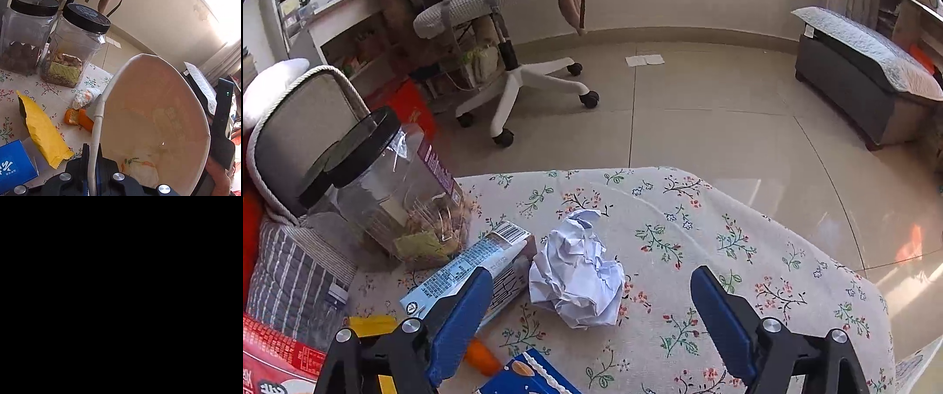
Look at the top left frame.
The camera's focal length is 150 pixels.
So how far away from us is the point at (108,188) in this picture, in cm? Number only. 6.6
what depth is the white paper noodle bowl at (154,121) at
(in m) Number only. 0.190
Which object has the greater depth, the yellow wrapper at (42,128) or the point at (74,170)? yellow wrapper at (42,128)
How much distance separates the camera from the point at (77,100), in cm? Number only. 27.0
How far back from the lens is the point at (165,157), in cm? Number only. 17.7
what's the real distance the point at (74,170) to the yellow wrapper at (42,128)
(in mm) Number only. 130
